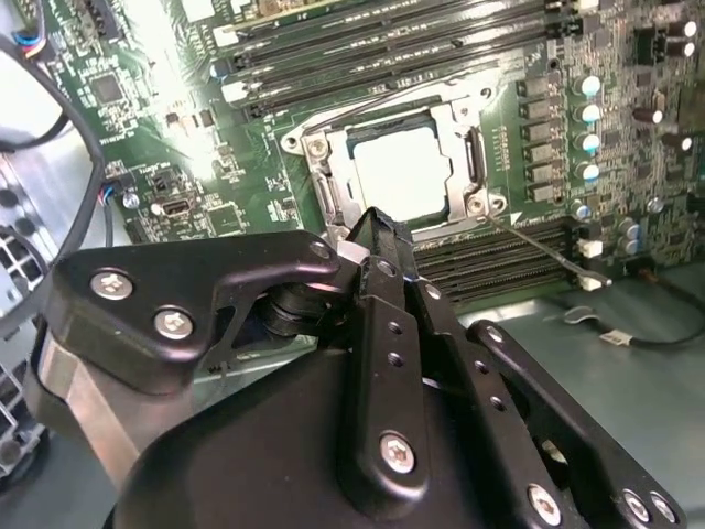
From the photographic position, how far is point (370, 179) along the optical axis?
0.213 metres

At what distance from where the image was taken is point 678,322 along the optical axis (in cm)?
21.1

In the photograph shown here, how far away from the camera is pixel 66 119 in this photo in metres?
0.209

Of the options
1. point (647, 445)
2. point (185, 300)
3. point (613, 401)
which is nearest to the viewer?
point (185, 300)

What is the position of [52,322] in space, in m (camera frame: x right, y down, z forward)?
(-0.049, 0.010, 0.070)

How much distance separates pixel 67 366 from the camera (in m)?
0.071

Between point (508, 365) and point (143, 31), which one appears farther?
point (143, 31)

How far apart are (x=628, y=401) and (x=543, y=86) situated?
144mm

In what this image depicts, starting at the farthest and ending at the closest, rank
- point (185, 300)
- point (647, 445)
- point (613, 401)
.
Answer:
point (613, 401)
point (647, 445)
point (185, 300)

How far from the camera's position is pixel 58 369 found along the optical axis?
0.072 meters

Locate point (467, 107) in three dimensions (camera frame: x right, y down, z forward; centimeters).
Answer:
(5.4, -7.2, 20.2)

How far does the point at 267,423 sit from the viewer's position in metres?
0.068

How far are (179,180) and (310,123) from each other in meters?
0.072

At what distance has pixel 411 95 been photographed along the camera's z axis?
0.202 m

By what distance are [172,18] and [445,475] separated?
0.671 ft

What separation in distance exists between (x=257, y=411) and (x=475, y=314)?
0.207 m

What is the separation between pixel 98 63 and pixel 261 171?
8.6 centimetres

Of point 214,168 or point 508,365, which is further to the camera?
point 214,168

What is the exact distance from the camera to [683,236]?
9.41 inches

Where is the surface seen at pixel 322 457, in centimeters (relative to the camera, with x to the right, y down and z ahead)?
(-0.4, 3.0, 6.7)

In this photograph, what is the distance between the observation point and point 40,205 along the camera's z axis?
0.237m

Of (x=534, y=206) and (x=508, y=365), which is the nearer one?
(x=508, y=365)

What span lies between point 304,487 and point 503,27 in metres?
0.201
